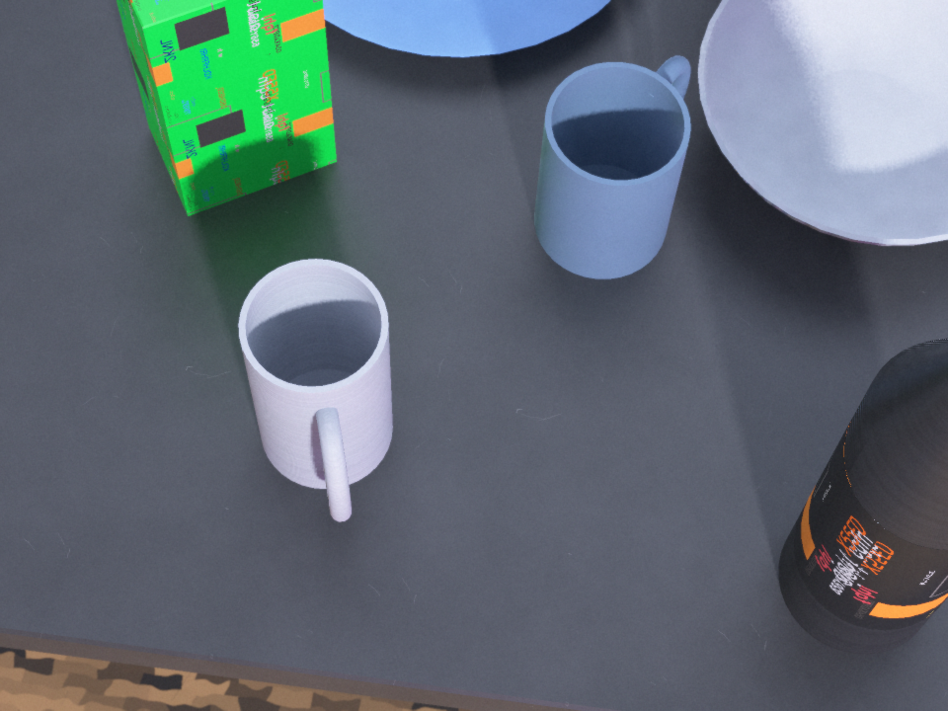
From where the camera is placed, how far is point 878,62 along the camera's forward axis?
98.6 cm

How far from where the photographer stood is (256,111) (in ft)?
2.891

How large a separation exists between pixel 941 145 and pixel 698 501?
0.249m

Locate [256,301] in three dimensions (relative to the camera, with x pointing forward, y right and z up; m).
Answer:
(0.796, -0.097, 0.024)

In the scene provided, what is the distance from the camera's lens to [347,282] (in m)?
0.807

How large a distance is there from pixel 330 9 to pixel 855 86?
291 millimetres

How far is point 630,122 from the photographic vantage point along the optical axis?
2.996 ft

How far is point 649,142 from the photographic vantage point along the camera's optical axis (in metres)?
0.918

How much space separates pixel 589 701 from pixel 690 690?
48 millimetres

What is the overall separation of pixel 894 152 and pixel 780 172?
65 mm

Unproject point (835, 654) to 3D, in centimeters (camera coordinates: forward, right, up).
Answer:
(84.6, 17.2, -14.2)

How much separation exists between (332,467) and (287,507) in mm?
98

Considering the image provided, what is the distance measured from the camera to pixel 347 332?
85.5 cm

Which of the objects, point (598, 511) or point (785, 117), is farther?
point (785, 117)

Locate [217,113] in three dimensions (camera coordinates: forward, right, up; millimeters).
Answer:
(869, -125, 118)

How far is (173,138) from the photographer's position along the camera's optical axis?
871 millimetres

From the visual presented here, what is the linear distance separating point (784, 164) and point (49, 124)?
0.396m

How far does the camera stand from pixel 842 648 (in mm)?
842

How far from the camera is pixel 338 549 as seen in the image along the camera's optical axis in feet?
2.828

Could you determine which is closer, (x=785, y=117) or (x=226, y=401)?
(x=226, y=401)
